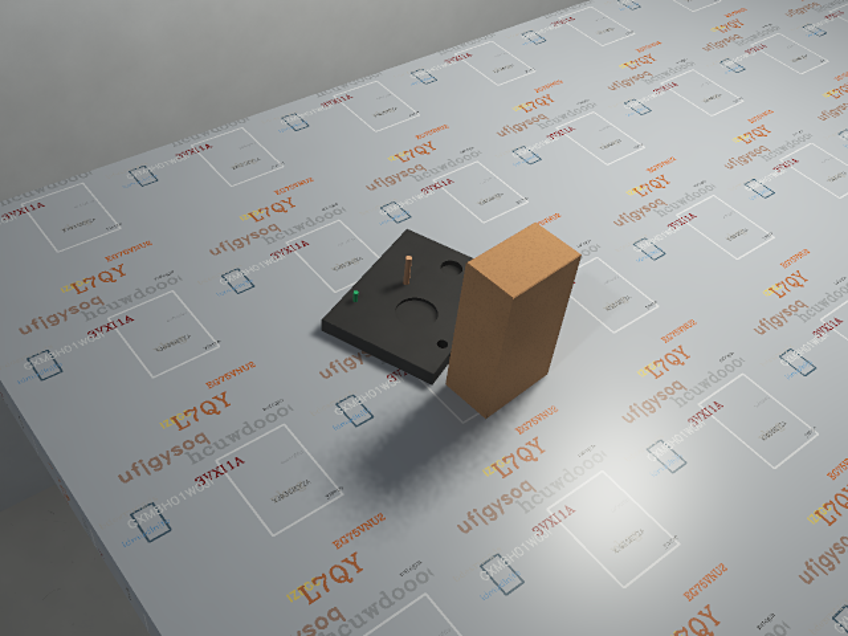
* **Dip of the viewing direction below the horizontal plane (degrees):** 46 deg
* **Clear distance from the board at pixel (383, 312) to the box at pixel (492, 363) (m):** 0.009 m
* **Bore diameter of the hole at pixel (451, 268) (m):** 0.021 m
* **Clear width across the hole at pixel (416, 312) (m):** 0.039 m
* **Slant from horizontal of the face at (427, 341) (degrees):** 0 deg
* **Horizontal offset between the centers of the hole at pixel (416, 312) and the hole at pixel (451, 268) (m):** 0.070 m
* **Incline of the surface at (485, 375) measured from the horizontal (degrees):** 90 deg
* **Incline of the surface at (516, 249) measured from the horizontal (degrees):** 0 deg
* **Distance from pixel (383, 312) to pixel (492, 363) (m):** 0.141 m
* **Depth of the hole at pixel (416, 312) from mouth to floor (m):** 0.003 m
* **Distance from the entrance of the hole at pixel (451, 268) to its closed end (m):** 0.006 m
